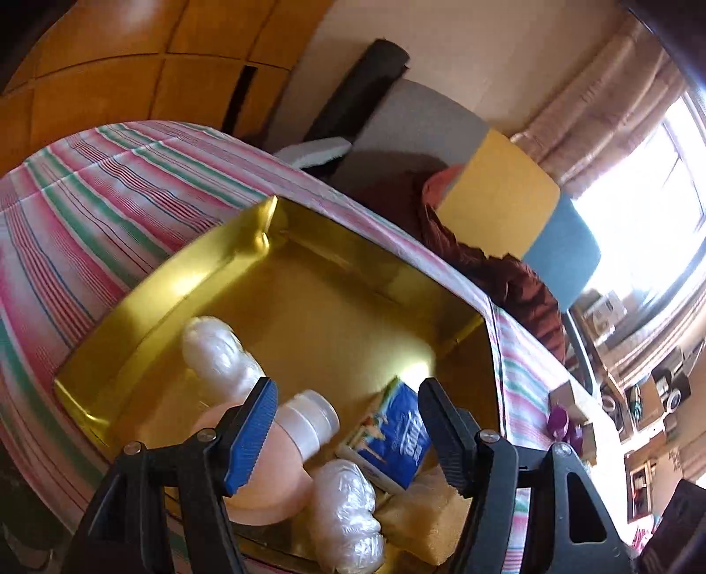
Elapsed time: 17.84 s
(1) Out of the surface at column 478, row 285 and the gold tin near column 212, row 264, which is closer in?
Solution: the gold tin near column 212, row 264
(2) From where the camera sits, does the surface at column 573, row 232 lie nearer than the surface at column 315, row 191? True or false?
Solution: false
(3) Please report the distance between the lens and the surface at column 404, row 84. Answer in inches.
Solution: 27.8 inches
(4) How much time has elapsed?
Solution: 17.84 s
(5) Distance from camera to the surface at column 193, row 340: does it exceed 11 inches? True or false?
Solution: false
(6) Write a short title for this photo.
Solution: Robot gripper at work over a table
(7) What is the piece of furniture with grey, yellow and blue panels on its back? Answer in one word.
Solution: chair
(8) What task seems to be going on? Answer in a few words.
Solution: picking or placing items in a tray
